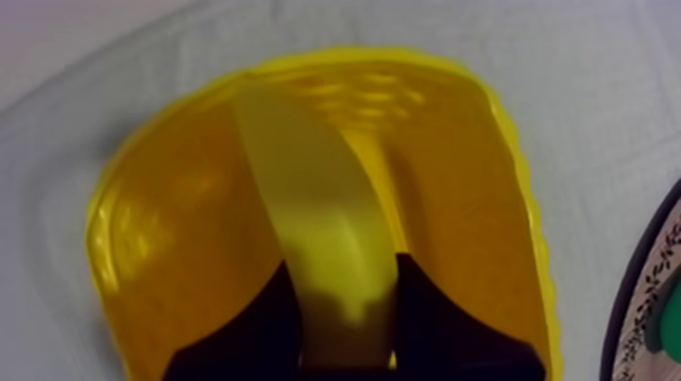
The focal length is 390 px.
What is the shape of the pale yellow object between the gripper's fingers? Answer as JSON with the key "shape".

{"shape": "long and curved"}

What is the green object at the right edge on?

a dark-rimmed, patterned plate or dish

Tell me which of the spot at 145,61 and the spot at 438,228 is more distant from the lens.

The spot at 145,61

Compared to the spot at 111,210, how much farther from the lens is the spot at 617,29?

9.7 cm

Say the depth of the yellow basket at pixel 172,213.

19.5 cm

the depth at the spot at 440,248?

22.6 cm

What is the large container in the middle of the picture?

a yellow basket

